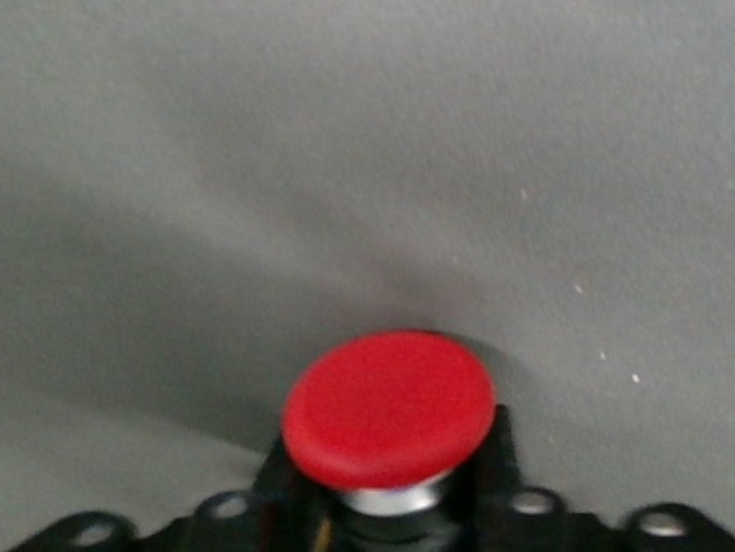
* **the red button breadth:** 0.037 m.
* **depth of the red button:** 0.132 m.
